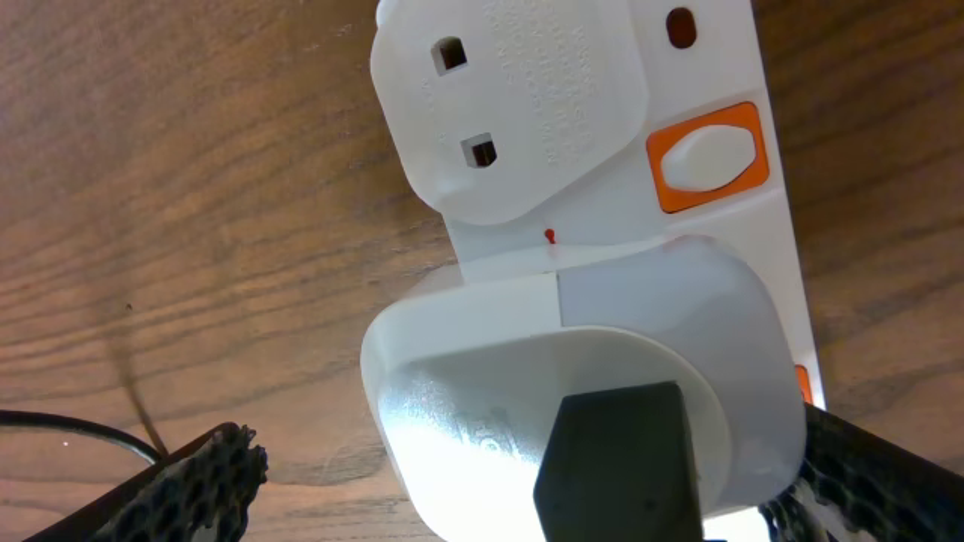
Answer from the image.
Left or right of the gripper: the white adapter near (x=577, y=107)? Right
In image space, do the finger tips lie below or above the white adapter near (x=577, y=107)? Below
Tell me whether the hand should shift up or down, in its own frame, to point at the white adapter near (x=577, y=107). Up
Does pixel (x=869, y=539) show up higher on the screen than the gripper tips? No
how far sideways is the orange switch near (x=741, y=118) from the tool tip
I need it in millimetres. Right 48 millimetres
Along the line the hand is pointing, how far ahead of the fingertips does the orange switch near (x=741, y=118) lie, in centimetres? 2.1 centimetres
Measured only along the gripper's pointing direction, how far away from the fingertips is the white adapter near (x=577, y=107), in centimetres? 2.0 centimetres
